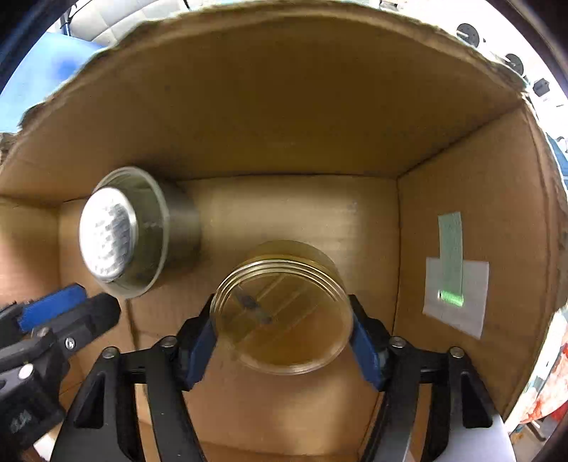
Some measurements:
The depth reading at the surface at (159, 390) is 46 mm.
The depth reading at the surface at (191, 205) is 117 mm.
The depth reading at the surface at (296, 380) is 124 mm.
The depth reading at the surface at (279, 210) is 119 mm.
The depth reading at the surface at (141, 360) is 61 mm.
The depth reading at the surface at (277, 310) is 89 mm.
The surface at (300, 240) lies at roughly 120 mm from the camera.
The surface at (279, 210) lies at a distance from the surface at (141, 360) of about 99 mm.
